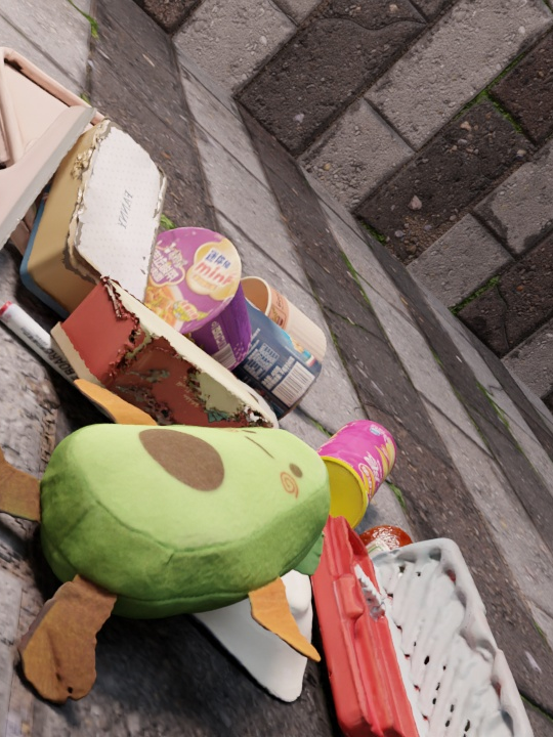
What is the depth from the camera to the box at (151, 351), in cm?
68.8
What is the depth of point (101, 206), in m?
0.720
